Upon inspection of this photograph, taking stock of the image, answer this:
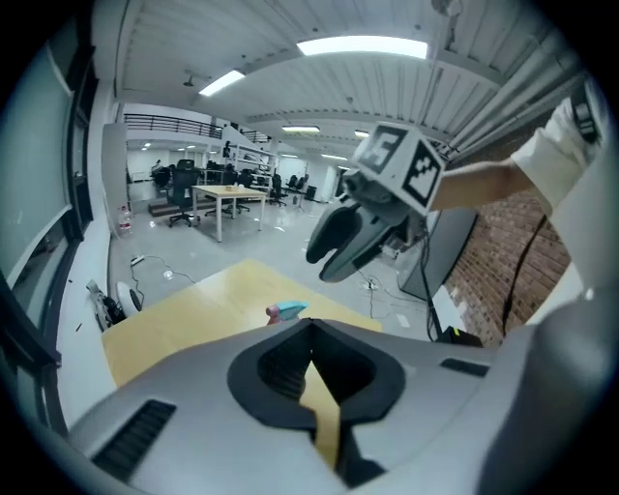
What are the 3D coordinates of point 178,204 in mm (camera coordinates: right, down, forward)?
(-2403, -799, 2117)

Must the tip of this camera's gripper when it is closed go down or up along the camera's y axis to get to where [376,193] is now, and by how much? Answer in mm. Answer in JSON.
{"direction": "up", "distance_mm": 113}

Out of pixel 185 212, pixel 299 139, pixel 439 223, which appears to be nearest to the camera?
pixel 439 223

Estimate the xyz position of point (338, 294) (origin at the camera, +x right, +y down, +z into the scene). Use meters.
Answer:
(0.367, 0.579, 1.726)

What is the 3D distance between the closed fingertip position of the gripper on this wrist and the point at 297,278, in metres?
1.755

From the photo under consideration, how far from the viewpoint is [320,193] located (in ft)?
17.061

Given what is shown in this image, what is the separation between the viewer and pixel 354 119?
2.497 meters

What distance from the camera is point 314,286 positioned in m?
1.764

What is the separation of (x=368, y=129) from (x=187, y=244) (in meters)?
4.423

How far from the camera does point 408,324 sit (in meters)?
1.422

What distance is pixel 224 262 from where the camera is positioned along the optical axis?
5.748 feet

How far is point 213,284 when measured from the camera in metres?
0.448

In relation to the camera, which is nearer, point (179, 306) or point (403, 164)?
point (403, 164)

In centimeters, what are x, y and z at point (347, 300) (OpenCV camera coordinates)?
(47.5, 63.6, 166.3)

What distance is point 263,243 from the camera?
8.053 ft

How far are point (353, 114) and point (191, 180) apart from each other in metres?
3.553

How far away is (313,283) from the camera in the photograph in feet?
5.944

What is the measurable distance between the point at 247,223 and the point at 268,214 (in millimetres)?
1025

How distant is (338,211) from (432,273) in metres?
2.404

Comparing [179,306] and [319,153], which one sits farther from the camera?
[319,153]

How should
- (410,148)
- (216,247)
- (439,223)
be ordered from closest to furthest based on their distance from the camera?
(410,148)
(439,223)
(216,247)

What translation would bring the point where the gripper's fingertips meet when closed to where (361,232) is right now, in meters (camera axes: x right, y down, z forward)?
(0.051, -0.070, 0.045)

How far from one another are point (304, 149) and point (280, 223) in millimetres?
3507

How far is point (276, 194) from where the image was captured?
16.643 ft

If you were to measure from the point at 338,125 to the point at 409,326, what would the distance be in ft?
14.387

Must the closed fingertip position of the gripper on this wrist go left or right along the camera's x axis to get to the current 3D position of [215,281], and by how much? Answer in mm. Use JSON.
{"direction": "left", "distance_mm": 340}

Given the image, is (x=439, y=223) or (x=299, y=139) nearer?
(x=439, y=223)
